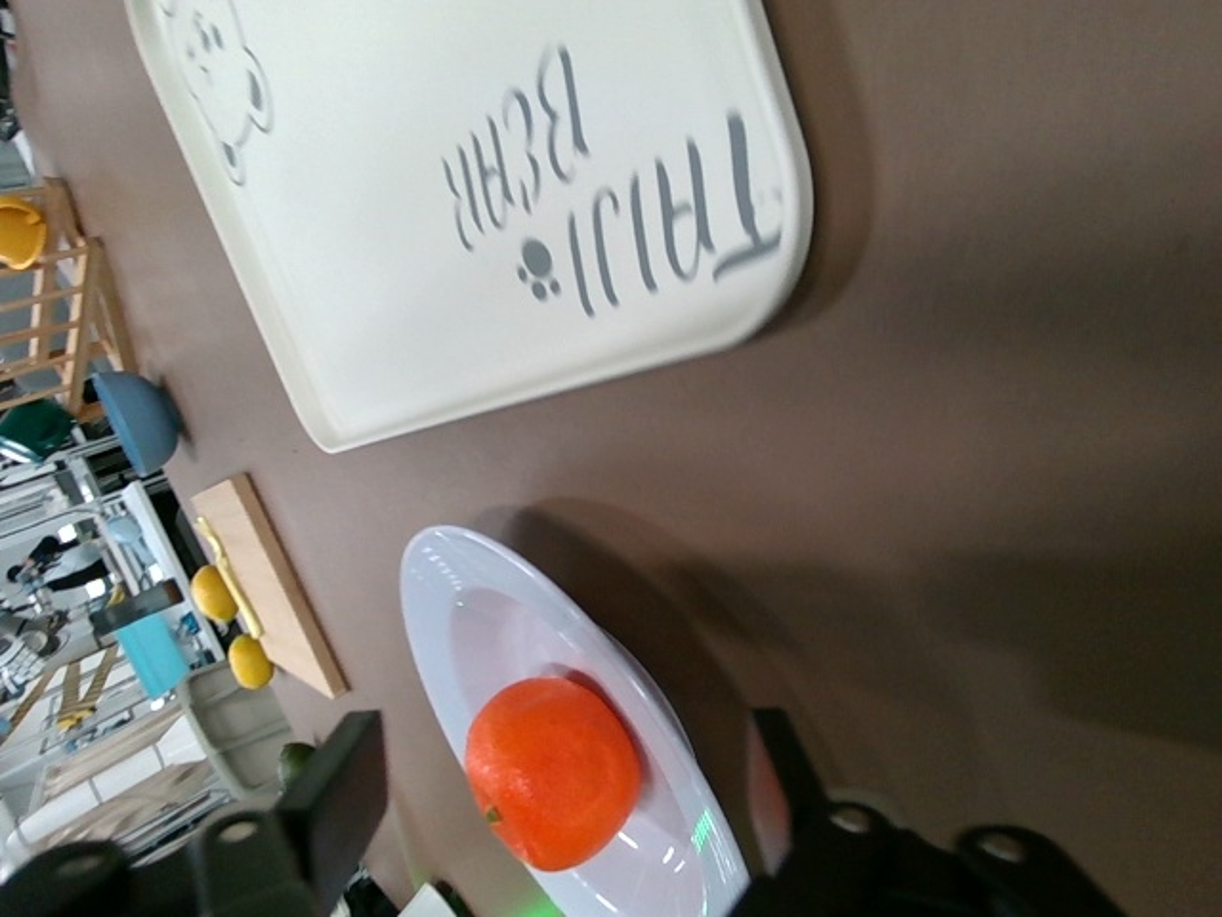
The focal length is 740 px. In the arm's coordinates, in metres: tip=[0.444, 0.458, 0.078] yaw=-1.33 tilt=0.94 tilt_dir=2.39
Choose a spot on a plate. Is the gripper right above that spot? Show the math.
Plate: pixel (489, 621)
Where the gripper would land: (782, 575)
Offset right in the image ≈ -0.133 m
Offset up in the image ≈ -0.103 m
Image right, in the arm's axes = (cos(yaw), sin(yaw)) = (cos(-1.33), sin(-1.33)) = (0.238, -0.971)
Image up, in the arm's axes = (-sin(yaw), cos(yaw)) = (0.971, 0.238)
Move = offset right * image right + offset up * image up = -0.133 * (0.238, -0.971) + (-0.103) * (0.971, 0.238) = (-0.132, 0.105) m
Goal = tip + move = (0.444, 0.458) + (-0.132, 0.105) = (0.312, 0.563) m
Length of the move = sqrt((-0.132)^2 + 0.105^2) = 0.169 m
Lined up (within 0.02 m)? 0.169 >= 0.02, so no
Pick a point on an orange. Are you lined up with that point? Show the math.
Orange: pixel (554, 765)
Where the gripper would land: (782, 575)
Offset right in the image ≈ -0.059 m
Offset up in the image ≈ -0.110 m
Image right, in the arm's axes = (cos(yaw), sin(yaw)) = (cos(-1.33), sin(-1.33)) = (0.238, -0.971)
Image up, in the arm's axes = (-sin(yaw), cos(yaw)) = (0.971, 0.238)
Move = offset right * image right + offset up * image up = -0.059 * (0.238, -0.971) + (-0.110) * (0.971, 0.238) = (-0.121, 0.031) m
Goal = tip + move = (0.444, 0.458) + (-0.121, 0.031) = (0.323, 0.489) m
Length of the move = sqrt((-0.121)^2 + 0.031^2) = 0.125 m
Lined up (within 0.02 m)? 0.125 >= 0.02, so no
